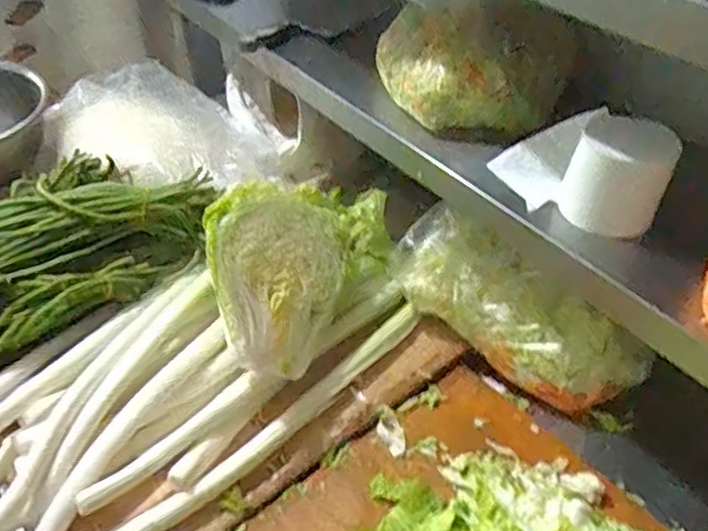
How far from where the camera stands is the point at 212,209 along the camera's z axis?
705 millimetres

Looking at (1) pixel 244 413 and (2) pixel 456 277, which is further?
(2) pixel 456 277

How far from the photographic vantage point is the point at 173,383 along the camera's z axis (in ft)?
2.296

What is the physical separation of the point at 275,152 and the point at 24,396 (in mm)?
570

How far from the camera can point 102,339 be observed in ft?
2.368

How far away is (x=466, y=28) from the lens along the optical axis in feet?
2.370

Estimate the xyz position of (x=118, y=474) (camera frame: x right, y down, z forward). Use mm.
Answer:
(-233, 206, 620)

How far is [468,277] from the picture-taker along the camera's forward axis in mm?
785

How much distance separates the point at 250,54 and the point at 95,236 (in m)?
0.384

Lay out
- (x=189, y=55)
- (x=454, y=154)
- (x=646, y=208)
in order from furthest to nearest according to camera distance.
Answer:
(x=189, y=55) > (x=454, y=154) > (x=646, y=208)

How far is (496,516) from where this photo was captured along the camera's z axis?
2.000 feet

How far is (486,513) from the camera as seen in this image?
614 millimetres

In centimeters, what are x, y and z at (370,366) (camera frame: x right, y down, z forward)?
(2.0, 12.3, 76.6)

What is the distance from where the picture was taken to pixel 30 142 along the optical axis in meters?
1.058

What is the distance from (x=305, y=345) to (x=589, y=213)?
336mm

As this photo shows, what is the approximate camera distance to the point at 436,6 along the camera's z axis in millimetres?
761

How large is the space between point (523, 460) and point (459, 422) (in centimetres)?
8.3

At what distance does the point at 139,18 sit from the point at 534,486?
125.7 cm

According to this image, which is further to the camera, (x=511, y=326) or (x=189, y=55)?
(x=189, y=55)

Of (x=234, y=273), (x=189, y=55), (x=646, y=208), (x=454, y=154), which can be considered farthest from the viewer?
(x=189, y=55)

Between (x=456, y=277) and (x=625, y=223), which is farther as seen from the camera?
(x=456, y=277)

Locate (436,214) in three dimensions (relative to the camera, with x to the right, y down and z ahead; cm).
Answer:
(10.5, -6.5, 80.3)

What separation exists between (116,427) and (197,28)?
1032 millimetres
